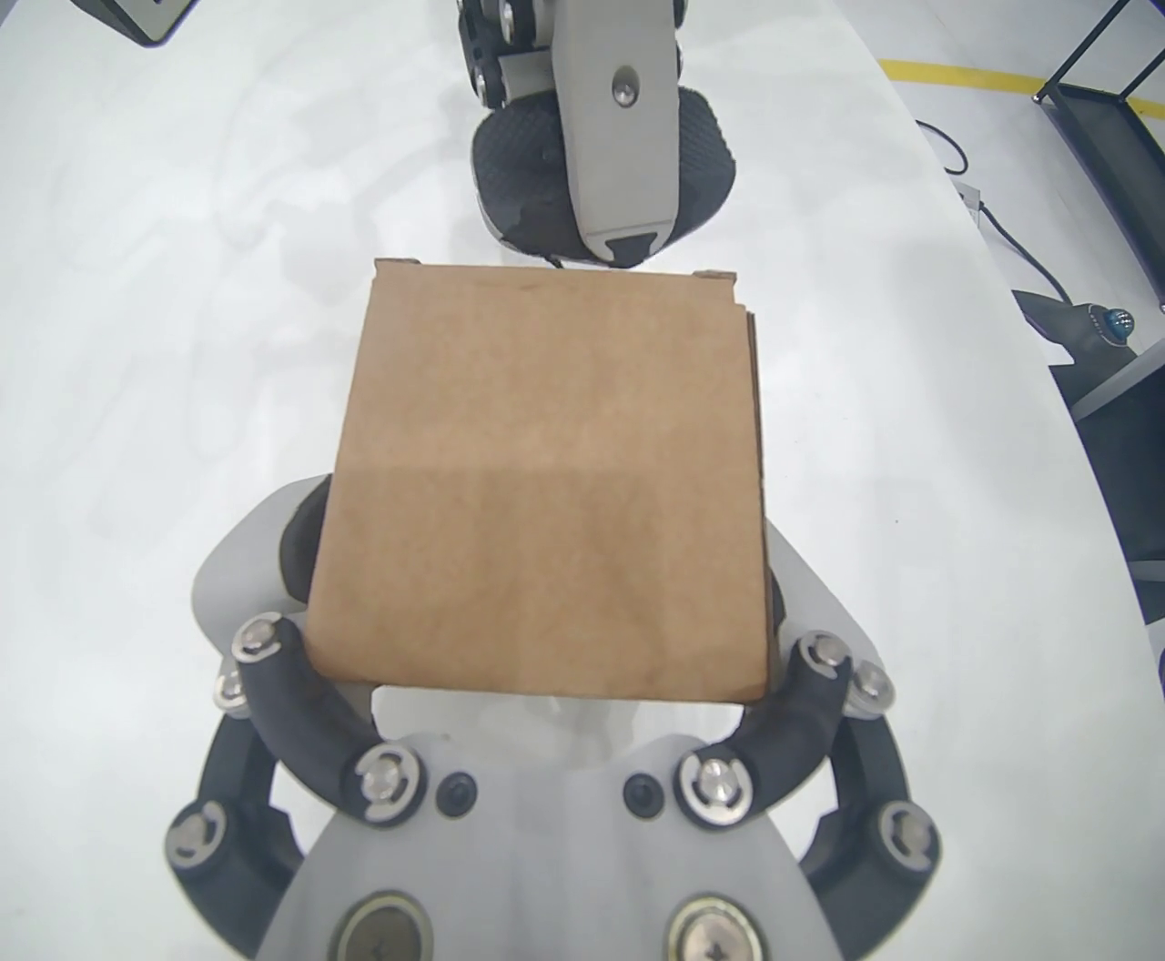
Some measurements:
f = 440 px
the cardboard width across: 8.2 centimetres.
